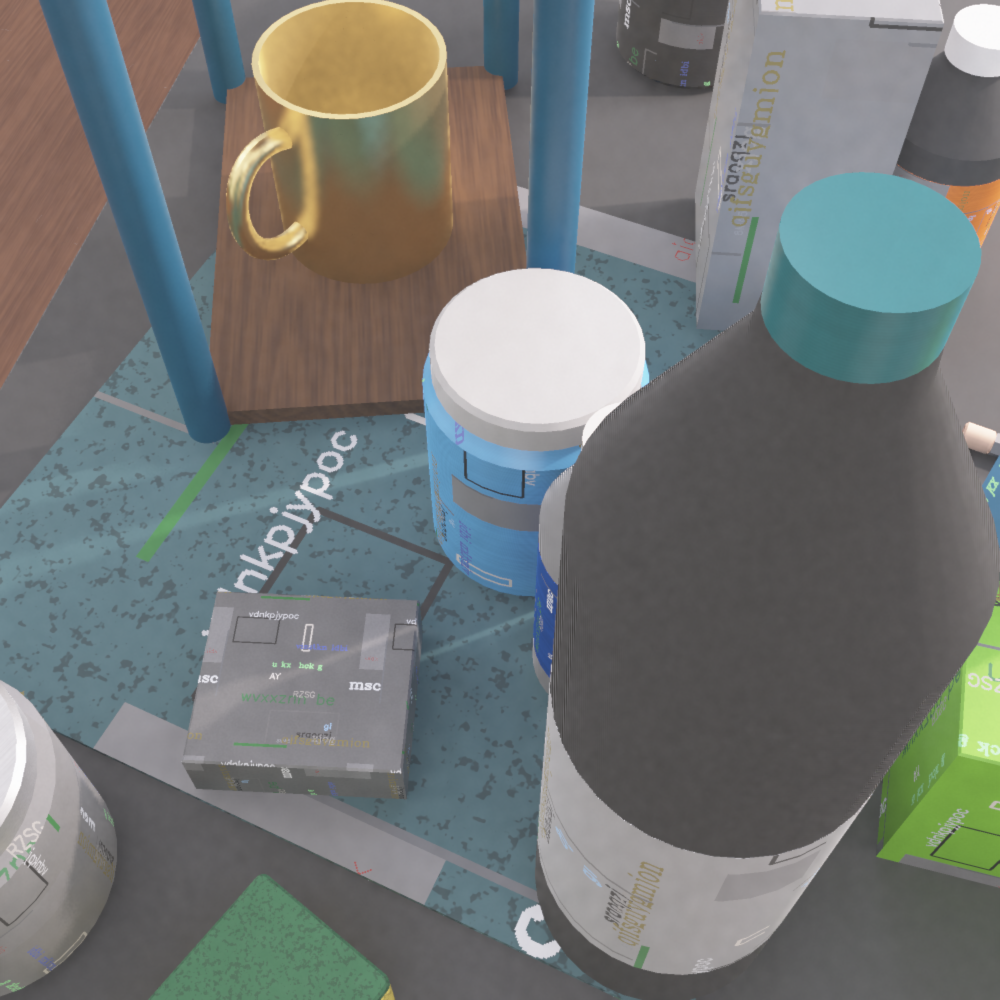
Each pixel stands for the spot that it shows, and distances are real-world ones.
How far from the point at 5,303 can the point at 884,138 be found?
3.886 feet

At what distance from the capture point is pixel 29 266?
1.450 metres

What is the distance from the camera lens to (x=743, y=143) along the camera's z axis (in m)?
0.495

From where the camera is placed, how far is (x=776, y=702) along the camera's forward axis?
0.222 m

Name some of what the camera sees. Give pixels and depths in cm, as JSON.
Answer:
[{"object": "bottle", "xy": [761, 595], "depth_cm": 21.3}, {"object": "box", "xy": [306, 696], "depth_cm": 45.0}]

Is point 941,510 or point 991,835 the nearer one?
point 941,510

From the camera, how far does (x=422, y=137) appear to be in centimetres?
53.7

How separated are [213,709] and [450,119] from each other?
364 millimetres

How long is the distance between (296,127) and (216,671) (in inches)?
9.22

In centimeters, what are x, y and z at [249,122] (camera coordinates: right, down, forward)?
(-13.6, -20.5, 65.9)

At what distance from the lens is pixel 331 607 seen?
47.1 cm

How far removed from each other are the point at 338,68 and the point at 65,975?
41.3cm

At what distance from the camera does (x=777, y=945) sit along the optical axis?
0.429 metres

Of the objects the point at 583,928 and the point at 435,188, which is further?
the point at 435,188

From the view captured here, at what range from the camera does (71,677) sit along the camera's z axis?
48.4 cm

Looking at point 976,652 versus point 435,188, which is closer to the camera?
point 976,652

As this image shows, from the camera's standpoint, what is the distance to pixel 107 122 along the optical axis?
40.3 cm

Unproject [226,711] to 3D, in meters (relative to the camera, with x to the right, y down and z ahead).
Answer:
(-0.100, 0.078, 0.446)
